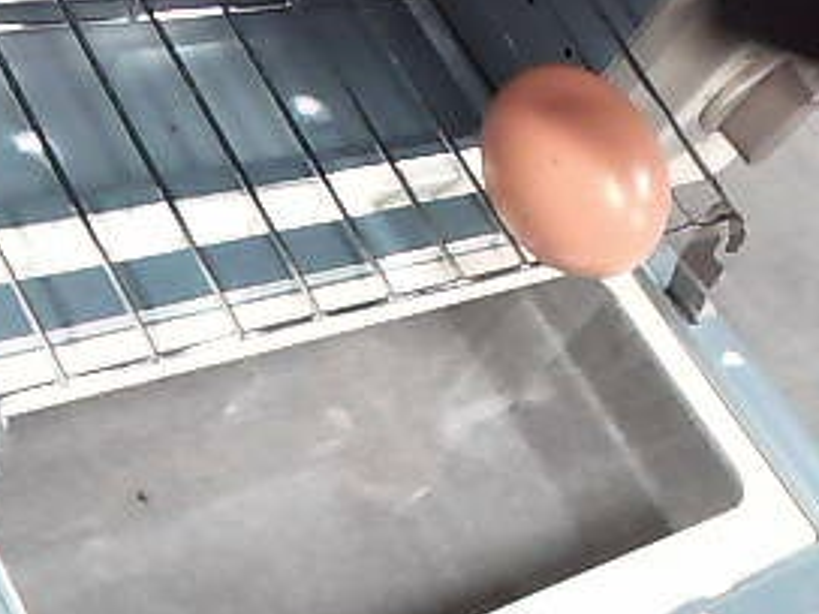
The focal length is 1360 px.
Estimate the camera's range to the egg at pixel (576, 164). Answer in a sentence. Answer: I'd say 13.4 inches.
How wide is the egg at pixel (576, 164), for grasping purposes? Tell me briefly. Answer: Roughly 2.2 inches.
